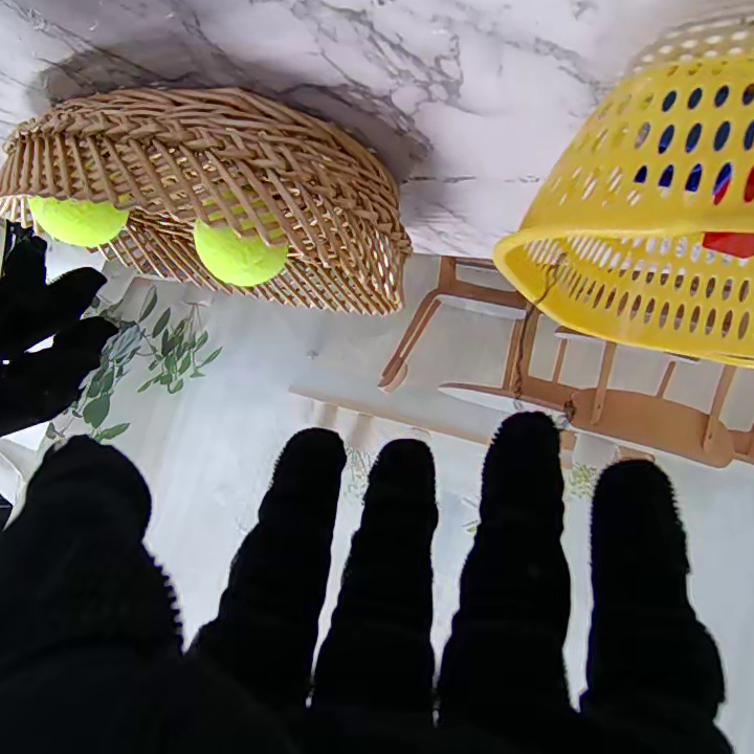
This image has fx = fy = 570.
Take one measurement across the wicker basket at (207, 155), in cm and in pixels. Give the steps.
Physical size ≈ 23.9 cm
Edges: (10, 140), (404, 230)
Size in the image = sqrt((404 - 10)^2 + (230 - 140)^2) = 404 px
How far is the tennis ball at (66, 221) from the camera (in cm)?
37.8
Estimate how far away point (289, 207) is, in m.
0.27
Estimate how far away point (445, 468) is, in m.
0.72
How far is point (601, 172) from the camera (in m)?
0.17
